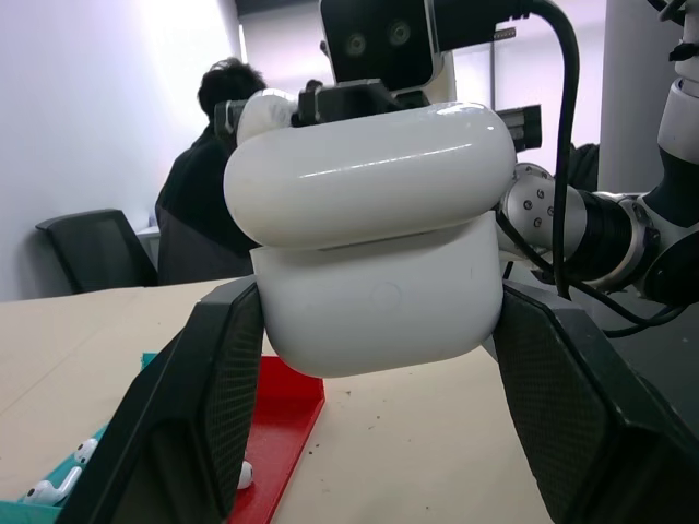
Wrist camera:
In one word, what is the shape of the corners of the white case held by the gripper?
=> Rounded
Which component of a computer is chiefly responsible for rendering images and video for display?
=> The graphics processing unit
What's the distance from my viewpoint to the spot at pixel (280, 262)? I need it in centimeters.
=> approximately 8.8 centimetres
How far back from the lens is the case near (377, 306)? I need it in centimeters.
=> approximately 8.5 centimetres
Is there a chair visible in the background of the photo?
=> Yes, there is.
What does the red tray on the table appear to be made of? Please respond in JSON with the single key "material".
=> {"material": "plastic"}
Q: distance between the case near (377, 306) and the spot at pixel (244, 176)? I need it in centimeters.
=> approximately 3.5 centimetres
